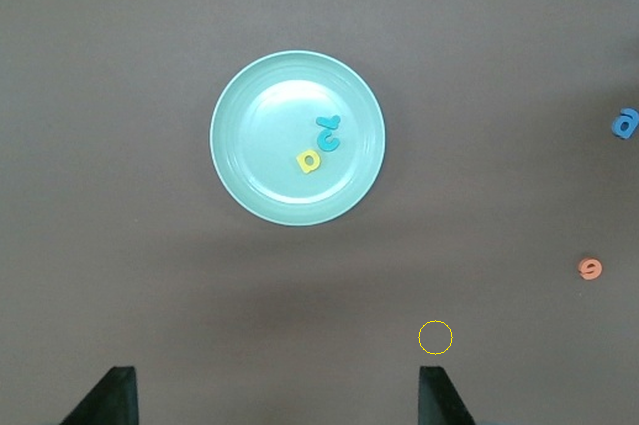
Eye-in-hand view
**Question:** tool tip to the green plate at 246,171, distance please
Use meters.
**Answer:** 0.412 m.

